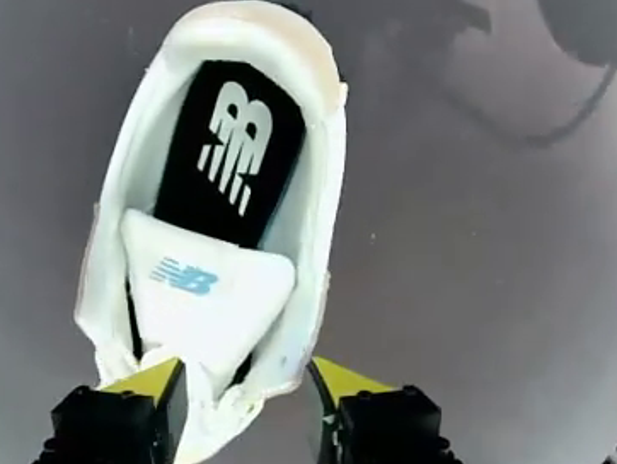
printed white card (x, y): printed white card not found
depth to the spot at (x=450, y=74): 7.8 inches
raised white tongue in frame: true
